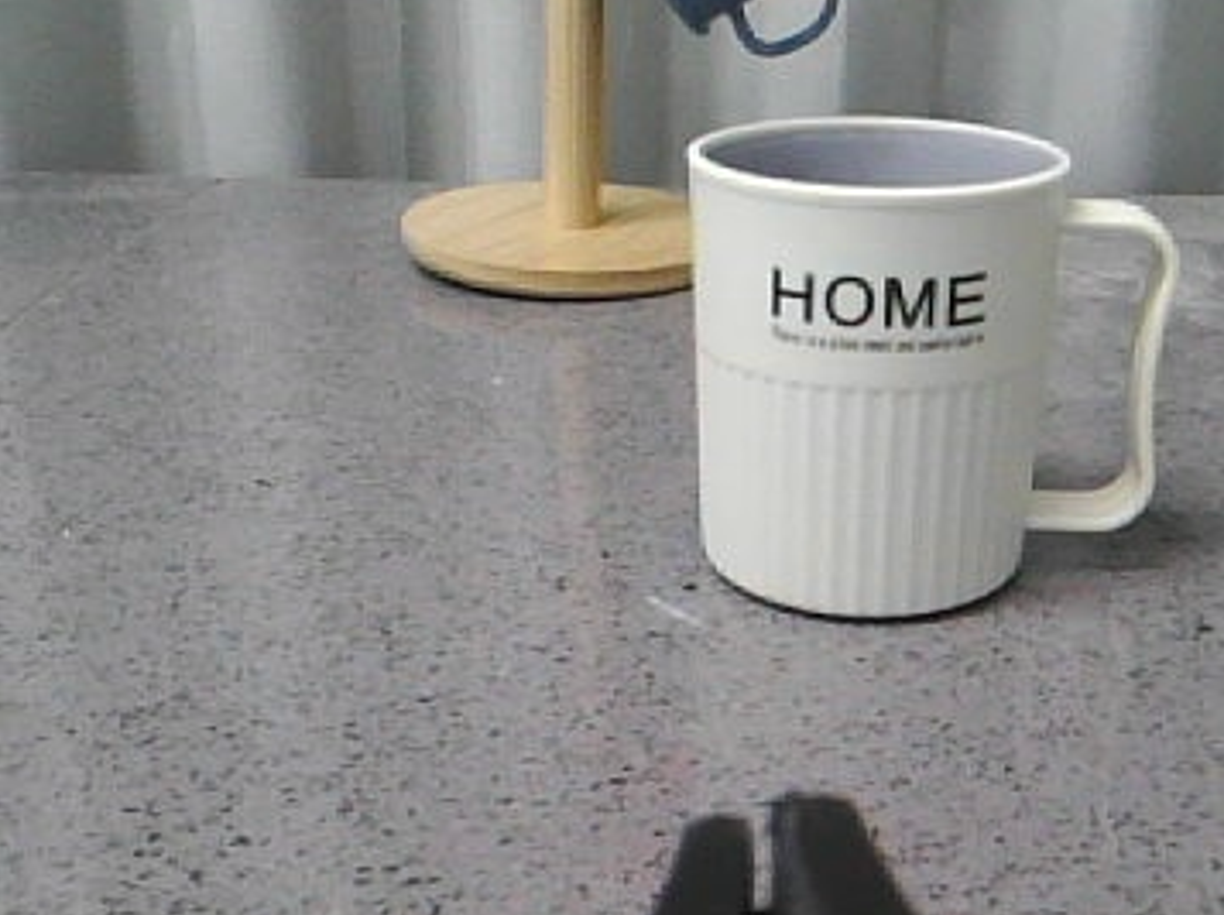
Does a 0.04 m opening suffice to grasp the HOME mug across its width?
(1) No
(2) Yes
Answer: 1
